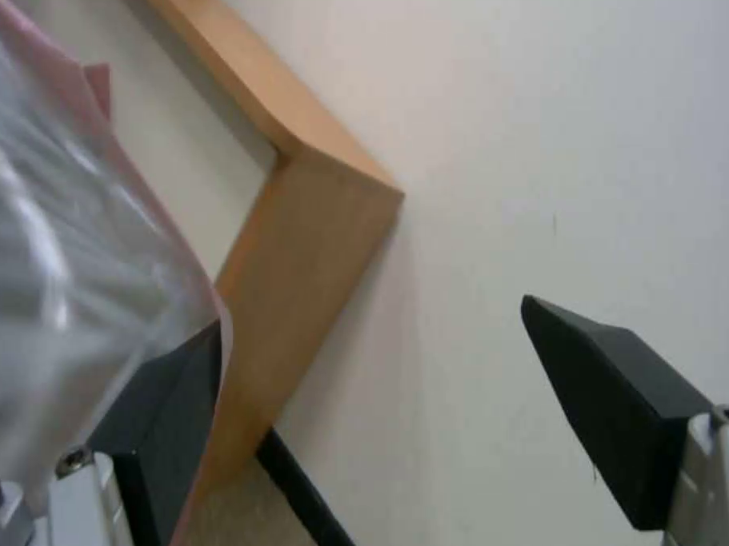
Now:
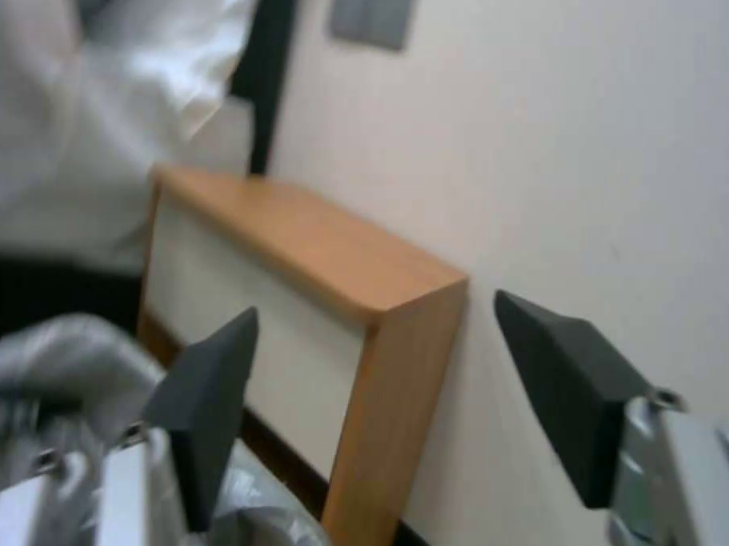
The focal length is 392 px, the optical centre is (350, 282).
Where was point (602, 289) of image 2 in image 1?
[531, 258]
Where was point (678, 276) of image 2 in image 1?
[605, 270]
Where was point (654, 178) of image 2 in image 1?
[611, 162]
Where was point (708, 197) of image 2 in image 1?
[652, 201]
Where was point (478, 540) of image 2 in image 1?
[347, 472]
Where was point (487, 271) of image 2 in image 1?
[424, 197]
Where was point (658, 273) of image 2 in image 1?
[587, 260]
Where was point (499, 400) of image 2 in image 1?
[403, 338]
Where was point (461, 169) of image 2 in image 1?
[424, 72]
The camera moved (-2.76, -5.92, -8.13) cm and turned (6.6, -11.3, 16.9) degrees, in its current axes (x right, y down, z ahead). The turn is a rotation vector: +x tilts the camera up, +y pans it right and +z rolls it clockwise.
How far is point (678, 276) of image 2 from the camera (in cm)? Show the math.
Same point in image 1: (605, 270)
Lens distortion: small
With the camera's turn undone = (605, 270) rotated by (-6.6, 11.3, -16.9) degrees = (718, 218)
Disparity in y = 218 − 276 = -58 px
Pixels from centre = 218 − 282 = -64 px
Depth = (focal length × move down − pixels from centre × move ahead) ÷ disparity = (392 × (-5.92) − (-64) × (-8.13)) ÷ (-58) = (-2320.64 − 520.32) ÷ (-58) = -2840.96 ÷ (-58) = 49.0 cm
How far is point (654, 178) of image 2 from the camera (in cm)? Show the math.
Same point in image 1: (611, 162)
Lens distortion: small, but non-square pixels can throw off triangulation
Estimated depth ≈ 49.9 cm
